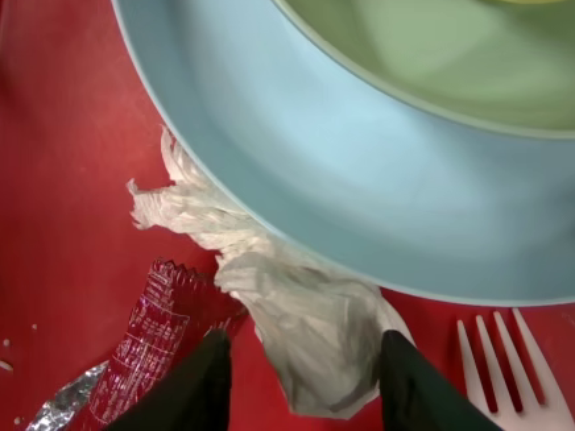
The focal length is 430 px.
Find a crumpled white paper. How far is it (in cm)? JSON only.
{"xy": [296, 319], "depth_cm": 10.2}
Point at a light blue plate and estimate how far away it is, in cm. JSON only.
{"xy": [414, 207], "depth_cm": 11.4}
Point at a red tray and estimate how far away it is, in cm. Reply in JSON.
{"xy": [45, 220], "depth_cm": 13.1}
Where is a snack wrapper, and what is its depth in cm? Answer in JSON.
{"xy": [145, 344], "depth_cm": 11.0}
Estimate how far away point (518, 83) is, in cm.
10.5
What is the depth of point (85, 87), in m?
0.127
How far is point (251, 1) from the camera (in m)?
0.116
